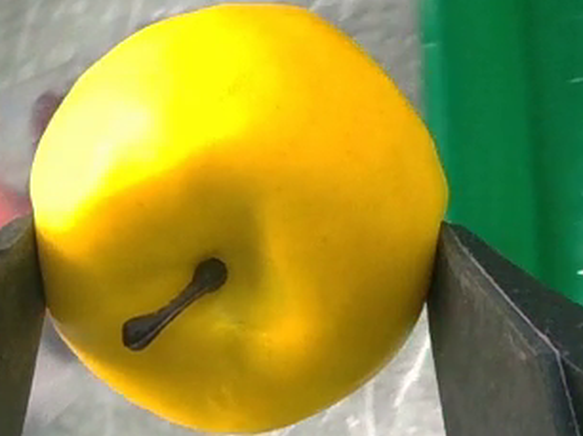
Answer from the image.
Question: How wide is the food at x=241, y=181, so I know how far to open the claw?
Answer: roughly 2.7in

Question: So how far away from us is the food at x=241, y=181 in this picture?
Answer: roughly 4.9in

